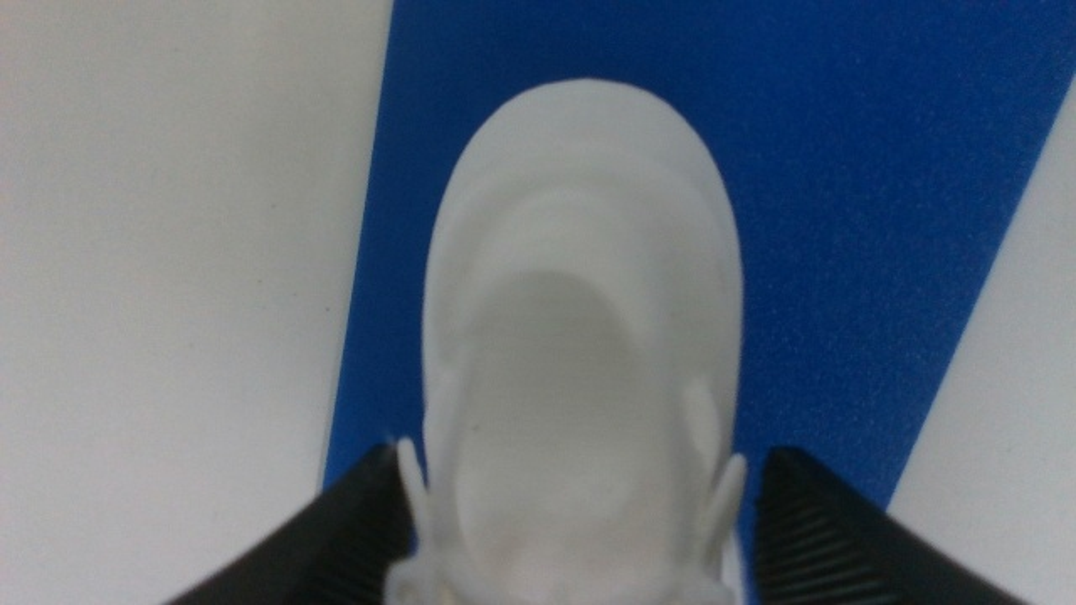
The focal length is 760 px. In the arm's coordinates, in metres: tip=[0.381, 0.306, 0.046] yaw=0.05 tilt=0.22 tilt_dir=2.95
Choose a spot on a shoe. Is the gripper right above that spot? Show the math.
Shoe: at (579, 336)
Where the gripper would land: (598, 443)
Error right in the picture ~ -0.004 m
Error up in the picture ~ 0.017 m
Picture right, in the arm's axes = (cos(yaw), sin(yaw)) = (cos(0.05), sin(0.05)) = (0.999, 0.050)
Picture up, in the arm's axes = (-sin(yaw), cos(yaw)) = (-0.050, 0.999)
Move = error right * picture right + error up * picture up = -0.004 * (0.999, 0.050) + 0.017 * (-0.050, 0.999) = (-0.005, 0.017) m
Goal = tip + move = (0.381, 0.306) + (-0.005, 0.017) = (0.376, 0.323) m
Length of the move = sqrt((-0.005)**2 + 0.017**2) = 0.018 m
Lined up (within 0.02 m)? 0.018 < 0.02, so yes
